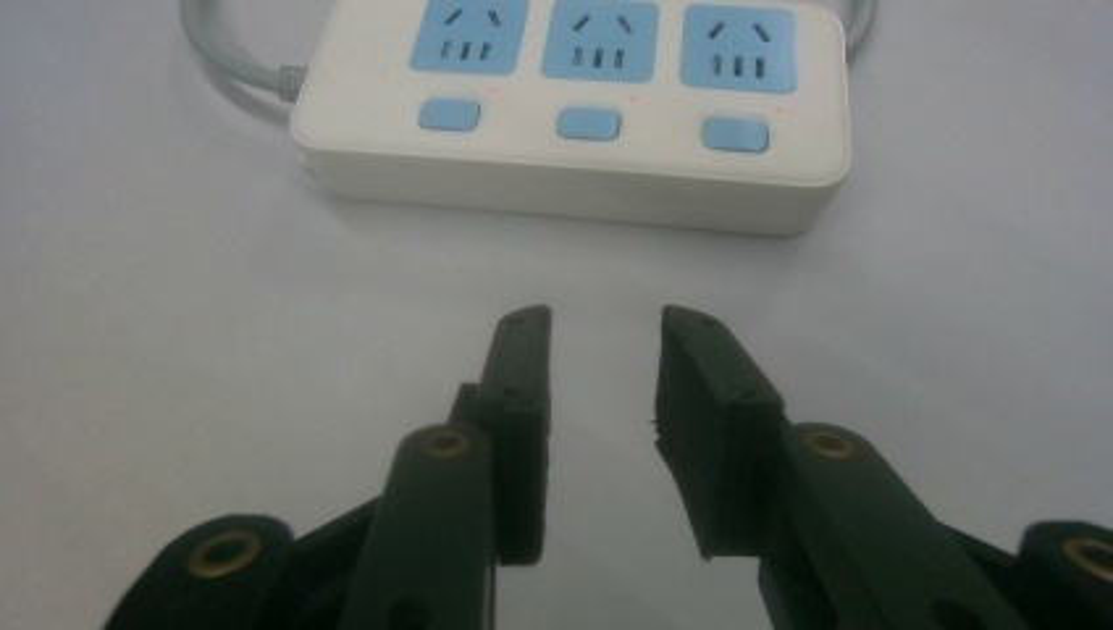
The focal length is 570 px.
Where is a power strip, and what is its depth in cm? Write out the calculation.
Location: (620, 111)
Edge pixels: (298, 101), (846, 121)
Apparent size = √((846 - 298)² + (121 - 101)²) = 548 px
Physical size ≈ 16.5 cm
Depth = focal length × physical size / apparent size = 570 × 16.5 / 548 = 17.2 cm
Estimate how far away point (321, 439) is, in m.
0.169
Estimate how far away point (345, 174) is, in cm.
18.2
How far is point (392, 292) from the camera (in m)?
0.185
